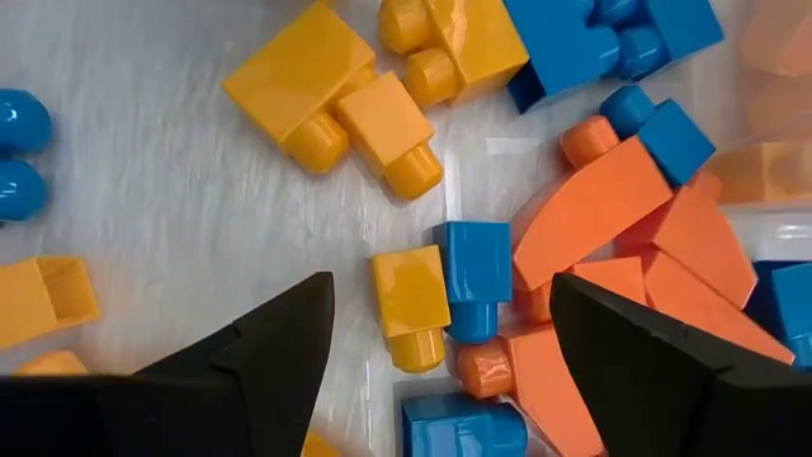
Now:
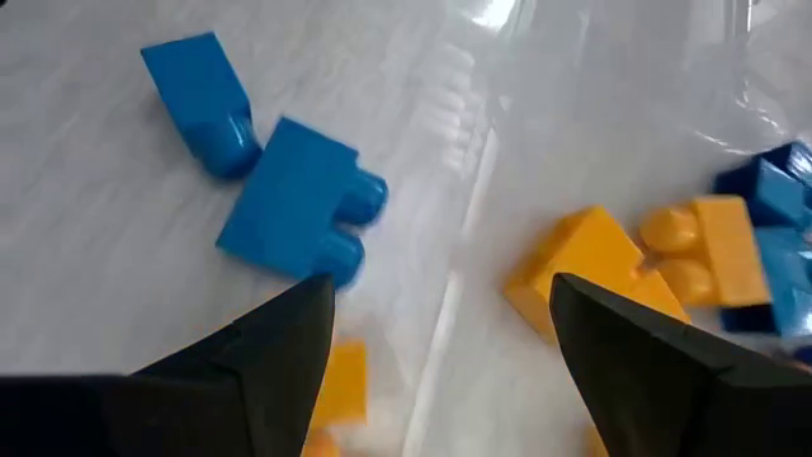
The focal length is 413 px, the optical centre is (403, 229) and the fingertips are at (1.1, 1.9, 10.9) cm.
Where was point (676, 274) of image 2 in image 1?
[413, 71]
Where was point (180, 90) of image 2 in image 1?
out of view
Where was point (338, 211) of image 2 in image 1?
out of view
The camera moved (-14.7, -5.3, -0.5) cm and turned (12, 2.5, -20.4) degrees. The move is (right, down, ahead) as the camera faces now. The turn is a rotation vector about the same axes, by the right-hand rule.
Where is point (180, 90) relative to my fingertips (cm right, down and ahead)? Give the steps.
Same point in image 1: out of view, so can't triangulate
Depth ≈ 16.8 cm
Right of the camera = (x − centre x) × depth ÷ focal length = (180 − 403) × 16.8 ÷ 413 = -9.1 cm
Down from the camera = (y − centre y) × depth ÷ focal length = (90 − 229) × 16.8 ÷ 413 = -5.7 cm
From the fingertips = (right, down, depth) − fingertips = (-9.1, -5.7, 16.8) − (1.1, 1.9, 10.9) = (-10.2, -7.6, 5.9) cm
Between the fingers? no
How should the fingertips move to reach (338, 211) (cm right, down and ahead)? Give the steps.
Same point in image 1: out of view, so can't triangulate
Depth ≈ 18.4 cm
Right of the camera = (x − centre x) × depth ÷ focal length = (338 − 403) × 18.4 ÷ 413 = -2.9 cm
Down from the camera = (y − centre y) × depth ÷ focal length = (211 − 229) × 18.4 ÷ 413 = -0.8 cm
From the fingertips = (right, down, depth) − fingertips = (-2.9, -0.8, 18.4) − (1.1, 1.9, 10.9) = (-4.0, -2.7, 7.5) cm
Between the fingers? no
